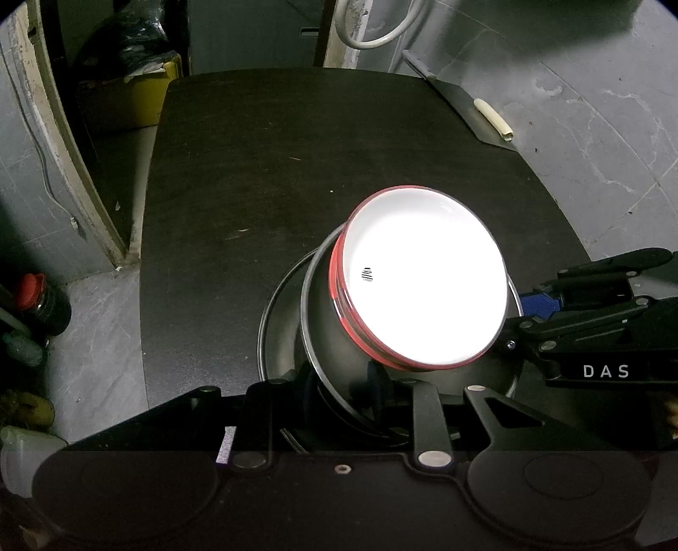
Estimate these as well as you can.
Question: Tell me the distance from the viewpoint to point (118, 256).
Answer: 90.9 centimetres.

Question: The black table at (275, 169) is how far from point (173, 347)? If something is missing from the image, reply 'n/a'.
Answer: 18.0 centimetres.

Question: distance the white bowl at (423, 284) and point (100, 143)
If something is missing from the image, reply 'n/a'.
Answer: 180.0 centimetres.

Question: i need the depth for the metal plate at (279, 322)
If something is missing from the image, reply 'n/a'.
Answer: 18.7 centimetres.

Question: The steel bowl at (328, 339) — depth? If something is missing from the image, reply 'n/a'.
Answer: 13.7 centimetres.

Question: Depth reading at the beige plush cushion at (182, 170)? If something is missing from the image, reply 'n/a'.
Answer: n/a

